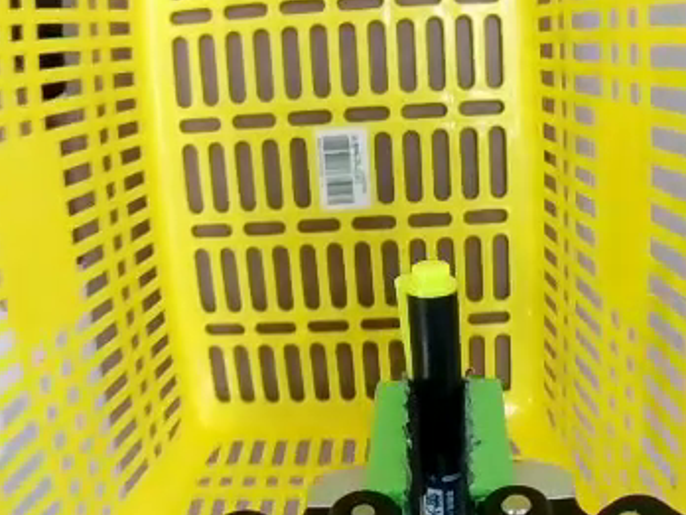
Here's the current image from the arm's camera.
What's the minimum gripper opening that fits around the white barcode sticker at (342,147)? 2.5 cm
I'd like the distance from the camera to the white barcode sticker at (342,147). 34.1 cm
The white barcode sticker at (342,147) — real length? 3.8 cm
